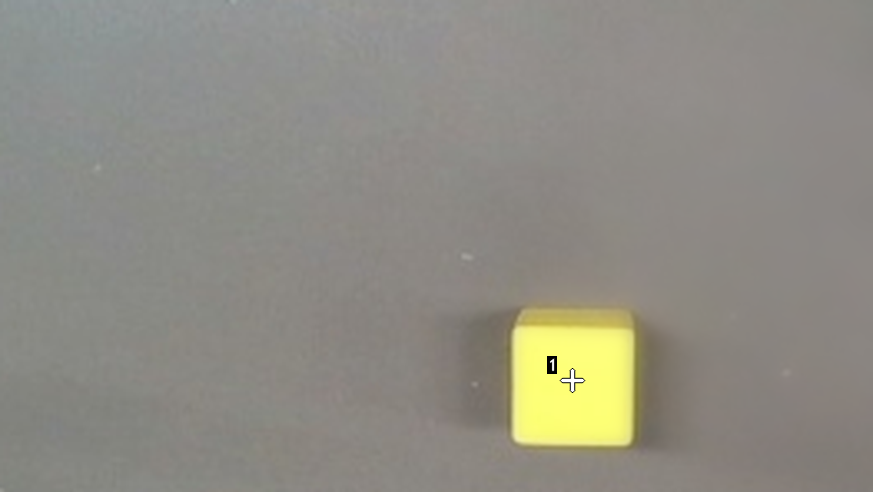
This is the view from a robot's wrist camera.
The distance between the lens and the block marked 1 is 52.6 cm.
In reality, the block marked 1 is 5.3 cm wide.
